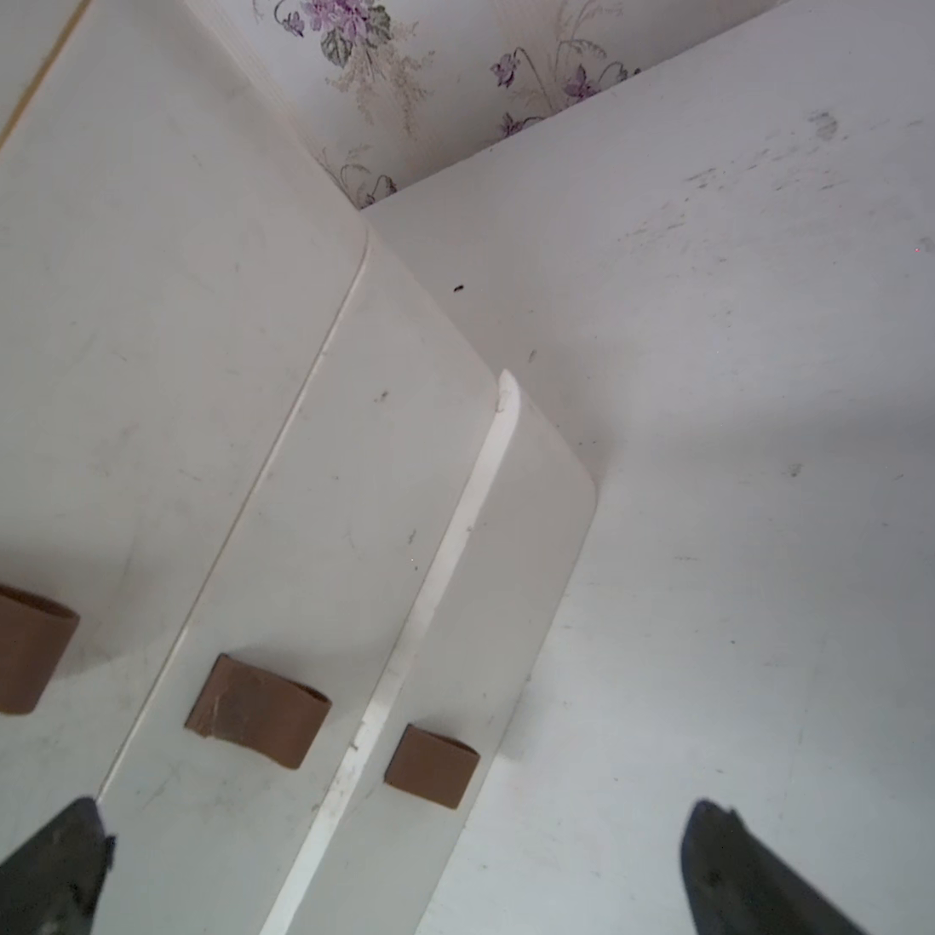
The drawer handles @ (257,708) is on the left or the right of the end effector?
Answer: left
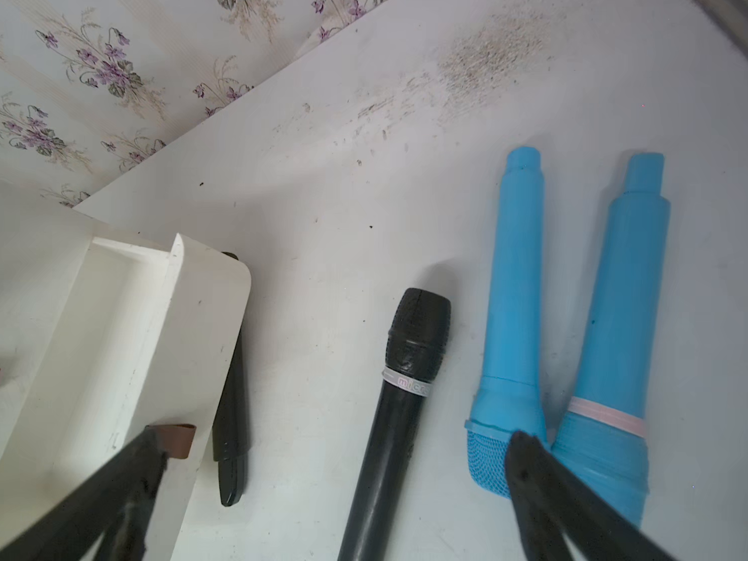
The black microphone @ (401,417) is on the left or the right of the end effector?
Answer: right
